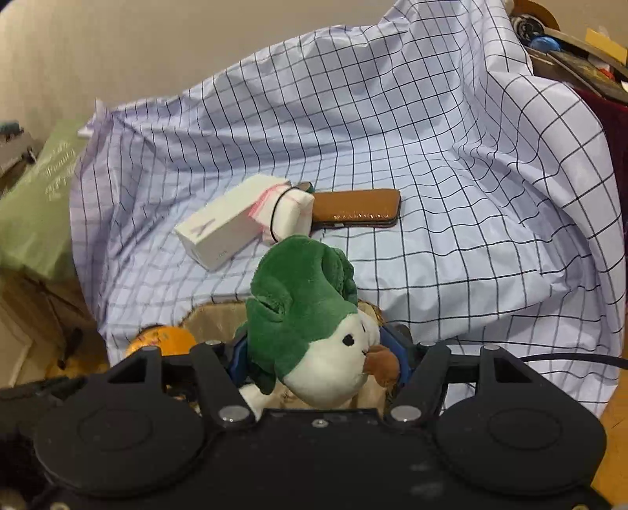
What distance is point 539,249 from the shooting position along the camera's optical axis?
0.277 metres

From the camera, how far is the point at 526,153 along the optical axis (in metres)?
0.285

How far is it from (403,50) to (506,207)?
1.217 feet

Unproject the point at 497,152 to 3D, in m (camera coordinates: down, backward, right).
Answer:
(-0.149, -0.337, 0.246)

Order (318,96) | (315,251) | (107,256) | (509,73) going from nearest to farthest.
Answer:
1. (315,251)
2. (509,73)
3. (107,256)
4. (318,96)

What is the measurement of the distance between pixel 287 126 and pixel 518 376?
0.629 metres

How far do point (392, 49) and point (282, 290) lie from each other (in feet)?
1.923

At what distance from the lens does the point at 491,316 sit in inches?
11.24

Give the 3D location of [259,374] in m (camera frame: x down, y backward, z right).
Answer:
(0.048, -0.113, -0.026)

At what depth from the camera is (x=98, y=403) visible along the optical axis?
1.89 inches

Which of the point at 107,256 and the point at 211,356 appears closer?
the point at 211,356

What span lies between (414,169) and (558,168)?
11.14 inches

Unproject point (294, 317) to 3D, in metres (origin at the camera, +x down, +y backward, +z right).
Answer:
(0.022, -0.109, -0.010)

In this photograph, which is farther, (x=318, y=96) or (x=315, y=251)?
(x=318, y=96)

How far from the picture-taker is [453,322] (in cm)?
30.1

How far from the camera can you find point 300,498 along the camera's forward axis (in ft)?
0.118

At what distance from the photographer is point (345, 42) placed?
47.6 centimetres

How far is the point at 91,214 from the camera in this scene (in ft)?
1.449

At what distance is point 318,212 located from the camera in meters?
0.419

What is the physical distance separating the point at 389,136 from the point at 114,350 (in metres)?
0.659

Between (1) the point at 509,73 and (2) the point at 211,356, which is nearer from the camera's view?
(2) the point at 211,356

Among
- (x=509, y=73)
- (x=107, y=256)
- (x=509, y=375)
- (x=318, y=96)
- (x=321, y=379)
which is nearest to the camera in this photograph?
(x=509, y=375)

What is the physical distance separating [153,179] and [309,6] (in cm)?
54.2
